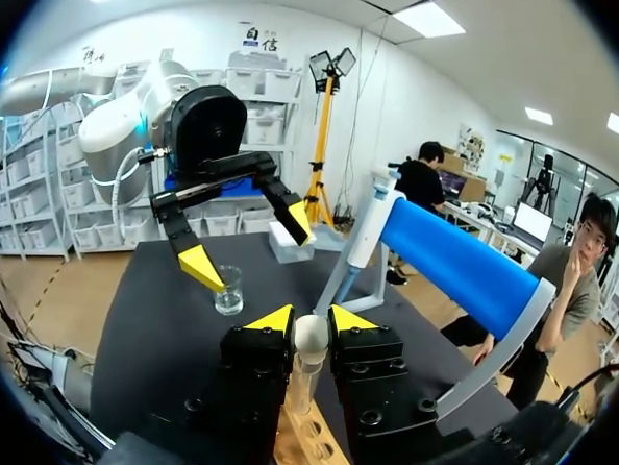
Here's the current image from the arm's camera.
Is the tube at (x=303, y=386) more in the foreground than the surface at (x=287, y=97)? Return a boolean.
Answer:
true
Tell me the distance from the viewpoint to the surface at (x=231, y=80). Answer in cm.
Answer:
Somewhere near 135.7 cm.
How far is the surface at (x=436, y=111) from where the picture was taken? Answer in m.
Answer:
Around 2.690 m.
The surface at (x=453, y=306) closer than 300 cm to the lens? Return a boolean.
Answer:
true
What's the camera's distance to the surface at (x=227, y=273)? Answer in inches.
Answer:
The camera is 15.8 in from the surface at (x=227, y=273).
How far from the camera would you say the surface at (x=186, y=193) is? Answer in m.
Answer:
The surface at (x=186, y=193) sits about 0.175 m away.
